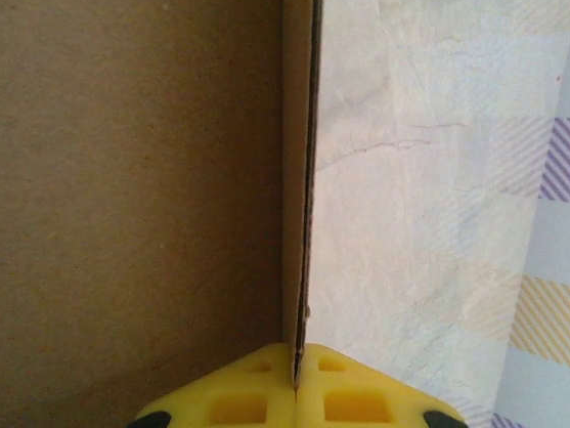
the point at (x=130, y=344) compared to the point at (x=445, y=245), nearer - The point at (x=130, y=344)
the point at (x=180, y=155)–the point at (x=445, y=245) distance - 169 mm
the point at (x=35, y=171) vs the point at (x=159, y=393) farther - The point at (x=159, y=393)
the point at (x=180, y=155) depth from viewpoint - 81 mm
